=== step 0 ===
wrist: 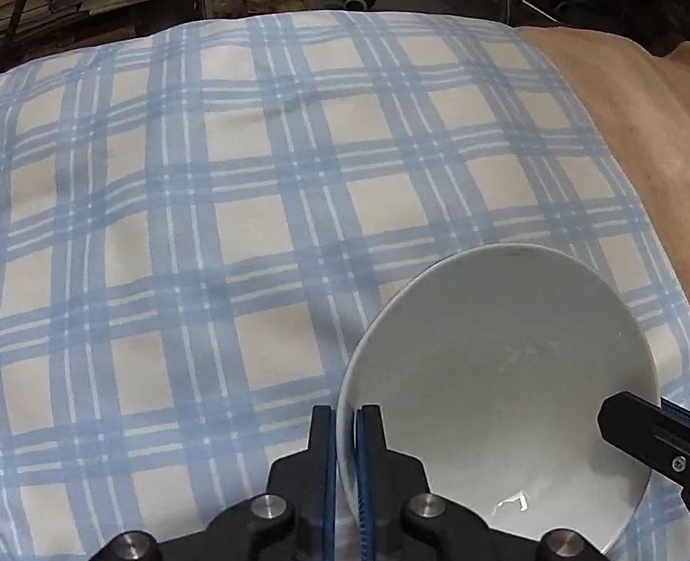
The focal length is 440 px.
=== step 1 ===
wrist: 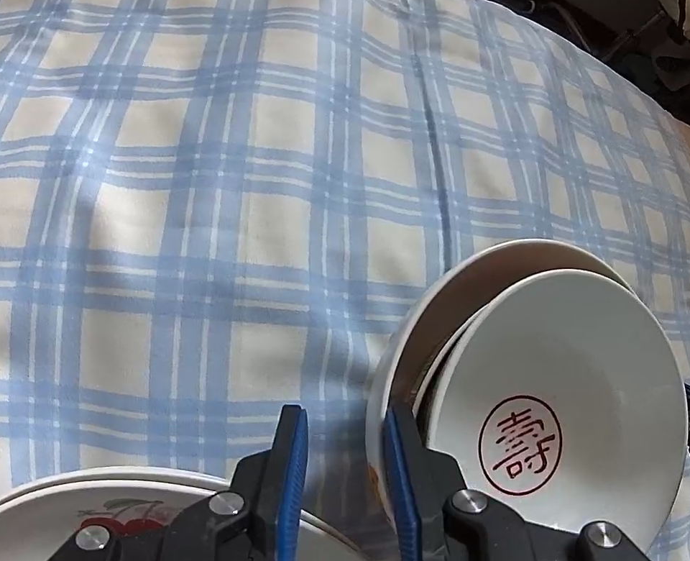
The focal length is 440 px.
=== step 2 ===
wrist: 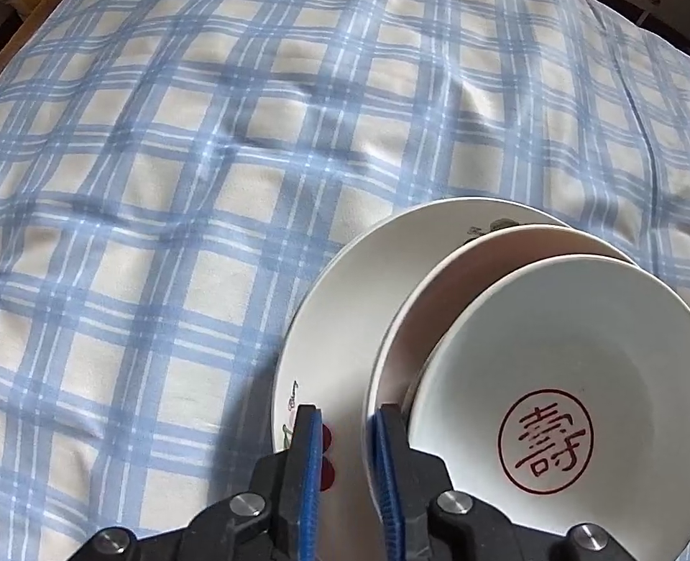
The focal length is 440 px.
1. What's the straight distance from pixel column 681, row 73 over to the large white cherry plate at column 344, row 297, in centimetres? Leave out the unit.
43.5
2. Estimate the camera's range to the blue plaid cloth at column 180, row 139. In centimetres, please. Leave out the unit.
22.4
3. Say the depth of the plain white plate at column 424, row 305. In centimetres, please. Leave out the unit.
14.2
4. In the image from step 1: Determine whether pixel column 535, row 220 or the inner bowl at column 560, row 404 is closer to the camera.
inner bowl at column 560, row 404
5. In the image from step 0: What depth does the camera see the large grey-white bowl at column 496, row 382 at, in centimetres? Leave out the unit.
14.3
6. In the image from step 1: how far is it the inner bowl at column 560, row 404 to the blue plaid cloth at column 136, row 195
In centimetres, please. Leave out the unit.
18.0
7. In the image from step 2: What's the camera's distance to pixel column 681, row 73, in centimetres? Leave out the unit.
32.0
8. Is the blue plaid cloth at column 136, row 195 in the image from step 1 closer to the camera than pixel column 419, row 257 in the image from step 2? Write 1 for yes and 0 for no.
1
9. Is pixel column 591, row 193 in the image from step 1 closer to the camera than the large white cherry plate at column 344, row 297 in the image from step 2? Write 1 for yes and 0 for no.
0
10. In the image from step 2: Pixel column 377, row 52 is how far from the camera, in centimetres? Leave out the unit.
25.8
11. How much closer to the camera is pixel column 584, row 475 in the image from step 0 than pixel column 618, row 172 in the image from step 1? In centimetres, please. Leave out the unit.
14.5
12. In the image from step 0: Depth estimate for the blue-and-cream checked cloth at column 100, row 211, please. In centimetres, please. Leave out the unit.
17.1
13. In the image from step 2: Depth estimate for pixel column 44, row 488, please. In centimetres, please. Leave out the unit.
15.9
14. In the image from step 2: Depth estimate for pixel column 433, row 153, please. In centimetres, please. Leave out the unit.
23.5
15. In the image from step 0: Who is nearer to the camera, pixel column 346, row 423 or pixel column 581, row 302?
pixel column 346, row 423
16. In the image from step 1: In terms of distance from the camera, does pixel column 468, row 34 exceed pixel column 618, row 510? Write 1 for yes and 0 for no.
1
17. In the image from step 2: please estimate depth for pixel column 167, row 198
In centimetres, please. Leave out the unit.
21.3
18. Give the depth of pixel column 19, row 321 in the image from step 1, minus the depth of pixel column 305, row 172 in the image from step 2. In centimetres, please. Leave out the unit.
-9.1
